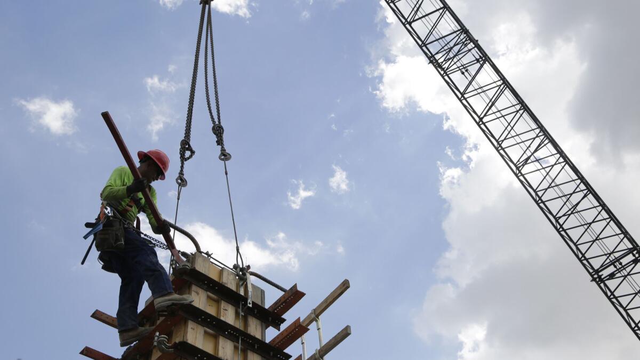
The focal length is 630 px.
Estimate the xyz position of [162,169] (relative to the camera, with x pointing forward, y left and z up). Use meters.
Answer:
(7.32, 1.82, 0.12)

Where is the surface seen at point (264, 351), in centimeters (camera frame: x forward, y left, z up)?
(816, 72, -222)

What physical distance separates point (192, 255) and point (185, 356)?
1638mm

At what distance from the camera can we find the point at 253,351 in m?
8.07

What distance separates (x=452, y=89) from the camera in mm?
29172

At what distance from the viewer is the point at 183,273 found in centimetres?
780

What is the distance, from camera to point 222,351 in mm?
7641

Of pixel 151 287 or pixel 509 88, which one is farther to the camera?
pixel 509 88

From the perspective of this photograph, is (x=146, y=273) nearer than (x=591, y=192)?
Yes

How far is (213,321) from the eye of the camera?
25.3 ft

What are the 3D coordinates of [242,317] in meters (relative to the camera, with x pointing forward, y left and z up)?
(8.43, 1.04, -1.84)

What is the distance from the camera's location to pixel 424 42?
2928 centimetres

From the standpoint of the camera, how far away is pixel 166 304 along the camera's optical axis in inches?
261

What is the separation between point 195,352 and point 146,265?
3.86 feet

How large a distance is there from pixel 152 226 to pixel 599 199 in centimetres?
2376

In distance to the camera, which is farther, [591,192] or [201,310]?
[591,192]

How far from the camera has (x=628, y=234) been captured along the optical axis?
25.9 metres

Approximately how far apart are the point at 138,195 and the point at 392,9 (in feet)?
81.7

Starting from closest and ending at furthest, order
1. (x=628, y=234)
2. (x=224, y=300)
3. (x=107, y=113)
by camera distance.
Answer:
(x=107, y=113) → (x=224, y=300) → (x=628, y=234)

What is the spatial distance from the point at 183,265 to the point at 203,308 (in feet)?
3.05

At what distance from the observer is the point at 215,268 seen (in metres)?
8.67

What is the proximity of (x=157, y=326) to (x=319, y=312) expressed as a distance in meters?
2.60

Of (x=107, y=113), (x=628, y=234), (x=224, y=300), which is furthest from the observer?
(x=628, y=234)
